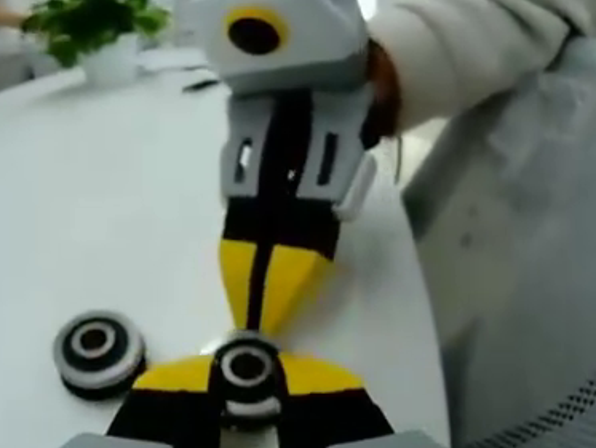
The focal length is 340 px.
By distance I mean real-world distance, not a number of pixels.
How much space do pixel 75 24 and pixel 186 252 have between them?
69.1 centimetres

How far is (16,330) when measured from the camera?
0.130 m

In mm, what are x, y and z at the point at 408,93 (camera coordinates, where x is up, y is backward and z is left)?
(84, -206, -76)

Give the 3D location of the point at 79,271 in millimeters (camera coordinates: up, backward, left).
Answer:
(-32, -179, 135)

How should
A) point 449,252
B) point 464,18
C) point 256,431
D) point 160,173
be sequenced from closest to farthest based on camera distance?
point 256,431
point 464,18
point 449,252
point 160,173

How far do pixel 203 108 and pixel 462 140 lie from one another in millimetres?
395

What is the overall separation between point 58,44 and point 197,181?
2.062ft

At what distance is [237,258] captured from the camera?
0.508 ft

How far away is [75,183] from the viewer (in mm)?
271

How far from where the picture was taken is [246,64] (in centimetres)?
14.5

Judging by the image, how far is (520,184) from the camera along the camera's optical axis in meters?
0.205

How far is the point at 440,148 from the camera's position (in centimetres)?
28.3

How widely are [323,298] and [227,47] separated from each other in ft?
0.453

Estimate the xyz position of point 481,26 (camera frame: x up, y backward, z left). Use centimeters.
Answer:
(14.0, -19.6, -14.4)

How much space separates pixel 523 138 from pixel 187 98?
0.540m

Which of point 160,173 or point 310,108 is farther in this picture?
point 160,173

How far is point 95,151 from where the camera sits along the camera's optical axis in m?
0.339

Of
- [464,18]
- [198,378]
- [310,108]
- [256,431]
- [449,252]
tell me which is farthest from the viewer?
[449,252]

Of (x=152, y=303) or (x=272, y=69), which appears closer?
(x=272, y=69)

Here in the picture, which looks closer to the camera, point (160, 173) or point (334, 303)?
point (334, 303)

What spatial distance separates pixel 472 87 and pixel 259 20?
6.90 inches

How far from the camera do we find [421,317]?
0.587 feet

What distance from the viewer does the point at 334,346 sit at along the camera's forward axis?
16.0 centimetres
